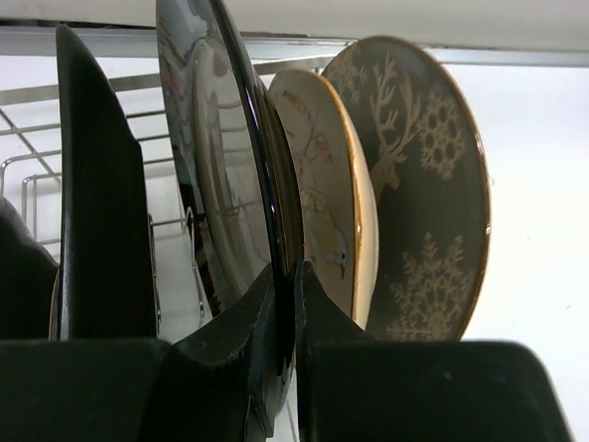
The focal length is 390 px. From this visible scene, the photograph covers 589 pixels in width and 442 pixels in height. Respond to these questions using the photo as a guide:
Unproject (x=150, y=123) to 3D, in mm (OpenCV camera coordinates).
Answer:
(-147, -99, 402)

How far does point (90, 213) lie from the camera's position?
15.3cm

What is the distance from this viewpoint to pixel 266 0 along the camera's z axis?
1.400ft

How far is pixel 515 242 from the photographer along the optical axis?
37.7 centimetres

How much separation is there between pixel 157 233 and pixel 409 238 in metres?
0.234

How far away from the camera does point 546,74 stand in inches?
18.30

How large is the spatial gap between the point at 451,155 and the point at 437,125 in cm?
1.8

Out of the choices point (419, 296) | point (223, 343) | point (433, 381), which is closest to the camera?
point (433, 381)

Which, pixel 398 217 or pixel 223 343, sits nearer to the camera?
pixel 223 343

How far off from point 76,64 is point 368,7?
14.40 inches

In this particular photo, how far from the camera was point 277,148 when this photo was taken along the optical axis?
0.134 m

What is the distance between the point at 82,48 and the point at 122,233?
0.086 meters

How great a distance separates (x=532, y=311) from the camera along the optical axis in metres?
0.355

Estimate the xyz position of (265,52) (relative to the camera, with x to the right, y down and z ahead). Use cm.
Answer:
(-3.4, -19.7, 45.7)

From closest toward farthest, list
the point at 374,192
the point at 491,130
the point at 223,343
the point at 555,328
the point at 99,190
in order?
the point at 223,343, the point at 99,190, the point at 374,192, the point at 555,328, the point at 491,130

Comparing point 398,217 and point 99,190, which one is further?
point 398,217

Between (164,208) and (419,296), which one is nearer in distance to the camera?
(419,296)

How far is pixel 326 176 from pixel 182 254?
179 millimetres

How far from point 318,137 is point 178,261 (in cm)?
18.5

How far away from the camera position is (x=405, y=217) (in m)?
0.225

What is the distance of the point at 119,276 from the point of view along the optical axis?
6.44 inches

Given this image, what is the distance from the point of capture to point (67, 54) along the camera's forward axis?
0.553 feet

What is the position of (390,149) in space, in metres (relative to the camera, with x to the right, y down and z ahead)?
(0.058, -0.043, 0.235)
